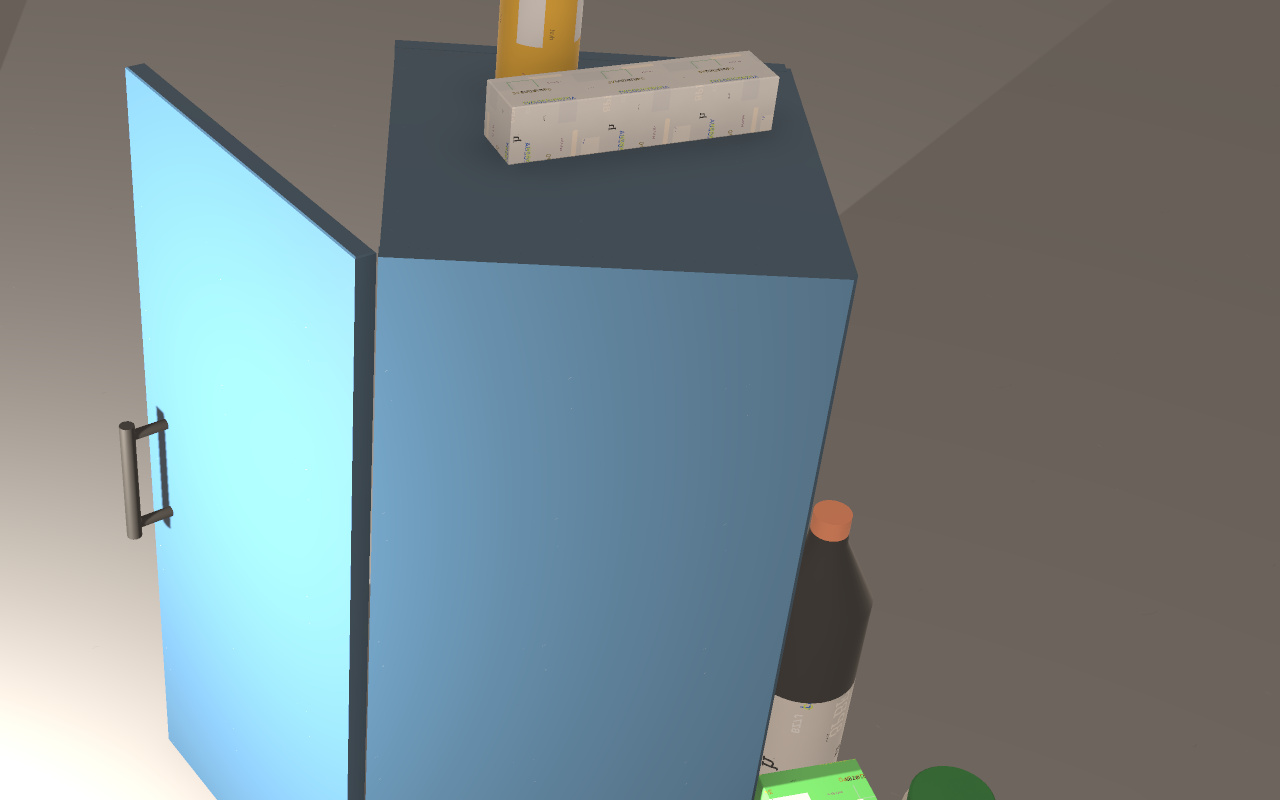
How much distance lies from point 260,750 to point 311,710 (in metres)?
0.126

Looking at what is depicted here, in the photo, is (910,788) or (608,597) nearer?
(608,597)

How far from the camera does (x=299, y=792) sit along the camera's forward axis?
133.9 cm

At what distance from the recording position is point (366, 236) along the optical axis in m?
2.239

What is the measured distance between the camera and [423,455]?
1.106 meters

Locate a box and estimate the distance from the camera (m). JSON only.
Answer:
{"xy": [628, 106], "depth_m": 1.142}

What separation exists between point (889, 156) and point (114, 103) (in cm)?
105.9

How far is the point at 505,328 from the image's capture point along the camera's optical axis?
1057 mm

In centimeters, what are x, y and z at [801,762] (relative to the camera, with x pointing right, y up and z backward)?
(12.9, -29.1, -146.9)

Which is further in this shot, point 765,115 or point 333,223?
point 765,115

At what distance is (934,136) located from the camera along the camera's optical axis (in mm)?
2626

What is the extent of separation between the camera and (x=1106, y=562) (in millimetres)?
1864

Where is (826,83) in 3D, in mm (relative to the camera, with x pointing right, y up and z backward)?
(278, 472, -2735)

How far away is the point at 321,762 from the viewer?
50.71 inches

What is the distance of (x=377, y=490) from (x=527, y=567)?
11.2cm

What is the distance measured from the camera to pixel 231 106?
97.69 inches

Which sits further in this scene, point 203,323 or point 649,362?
point 203,323

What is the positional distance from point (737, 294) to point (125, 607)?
0.840 meters
